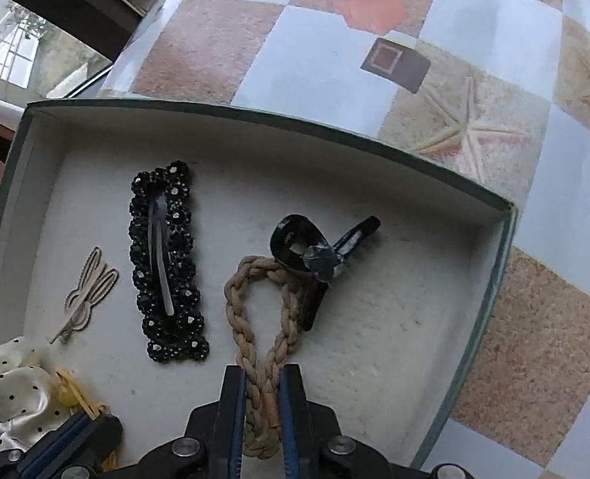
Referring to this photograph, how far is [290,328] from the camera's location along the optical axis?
0.123m

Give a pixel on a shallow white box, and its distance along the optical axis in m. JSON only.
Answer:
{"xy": [490, 262], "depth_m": 0.091}

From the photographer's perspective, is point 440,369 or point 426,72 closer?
point 440,369

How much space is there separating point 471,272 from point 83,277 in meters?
0.166

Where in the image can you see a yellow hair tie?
(74,390)

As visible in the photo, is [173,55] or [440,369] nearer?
[440,369]

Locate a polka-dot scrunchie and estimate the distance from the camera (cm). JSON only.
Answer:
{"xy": [4, 385], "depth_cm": 11.4}

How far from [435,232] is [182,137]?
0.101 m

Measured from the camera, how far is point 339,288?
12.4 cm

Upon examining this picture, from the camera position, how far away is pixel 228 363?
129mm

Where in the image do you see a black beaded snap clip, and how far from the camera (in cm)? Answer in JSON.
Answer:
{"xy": [166, 262], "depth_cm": 13.3}

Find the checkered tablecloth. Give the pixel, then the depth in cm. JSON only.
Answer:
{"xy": [326, 34], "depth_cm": 14.0}

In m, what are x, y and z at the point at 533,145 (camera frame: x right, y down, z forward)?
(0.094, -0.040, 0.115)

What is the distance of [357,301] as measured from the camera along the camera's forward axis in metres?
0.122

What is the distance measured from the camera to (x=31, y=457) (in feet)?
0.319

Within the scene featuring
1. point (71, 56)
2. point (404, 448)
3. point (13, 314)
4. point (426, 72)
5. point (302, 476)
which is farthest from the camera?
point (71, 56)

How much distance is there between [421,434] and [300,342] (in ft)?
0.177

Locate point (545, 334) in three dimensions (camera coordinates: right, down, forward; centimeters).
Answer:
(9.4, 3.1, 10.6)

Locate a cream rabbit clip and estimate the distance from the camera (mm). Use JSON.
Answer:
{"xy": [87, 291], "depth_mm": 148}

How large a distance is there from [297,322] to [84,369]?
0.111 m

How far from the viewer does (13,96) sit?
1774 millimetres

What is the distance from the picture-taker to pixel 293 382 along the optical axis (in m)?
0.103

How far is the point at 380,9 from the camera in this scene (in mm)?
136
